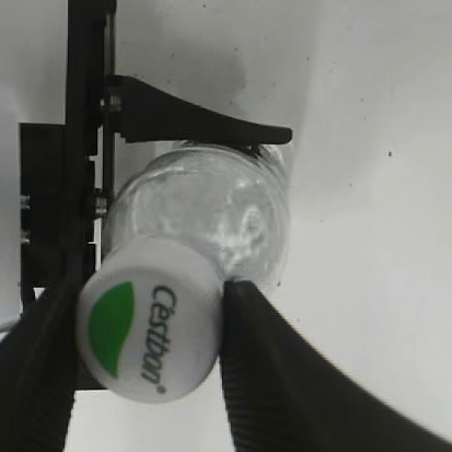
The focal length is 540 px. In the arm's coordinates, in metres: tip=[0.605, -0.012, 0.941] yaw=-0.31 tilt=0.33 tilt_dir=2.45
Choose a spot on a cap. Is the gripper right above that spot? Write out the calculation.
Cap: at (149, 333)
Where the gripper would land: (152, 321)
Offset right in the image: about 0.003 m
Offset up in the image: about 0.005 m, ignoring height (the point only appears below the landing spot because of the viewpoint)
Image right, in the arm's axes = (cos(yaw), sin(yaw)) = (cos(-0.31), sin(-0.31)) = (0.952, -0.305)
Image up, in the arm's axes = (-sin(yaw), cos(yaw)) = (0.305, 0.952)
Move = offset right * image right + offset up * image up = 0.003 * (0.952, -0.305) + 0.005 * (0.305, 0.952) = (0.004, 0.004) m
Target = tip + move = (0.605, -0.012) + (0.004, 0.004) = (0.609, -0.008) m
Distance to move = sqrt(0.004^2 + 0.004^2) = 0.006 m
Lined up (within 0.02 m)? 0.006 < 0.02, so yes
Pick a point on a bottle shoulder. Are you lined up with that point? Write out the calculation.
Bottle shoulder: at (209, 200)
Where the gripper would land: (152, 321)
Offset right in the image: about 0.002 m
Offset up in the image: about 0.013 m
Image right, in the arm's axes = (cos(yaw), sin(yaw)) = (cos(-0.31), sin(-0.31)) = (0.952, -0.305)
Image up, in the arm's axes = (-sin(yaw), cos(yaw)) = (0.305, 0.952)
Move = offset right * image right + offset up * image up = 0.002 * (0.952, -0.305) + 0.013 * (0.305, 0.952) = (0.006, 0.012) m
Target = tip + move = (0.605, -0.012) + (0.006, 0.012) = (0.611, 0.000) m
Distance to move = sqrt(0.006^2 + 0.012^2) = 0.013 m
Lined up (within 0.02 m)? 0.013 < 0.02, so yes
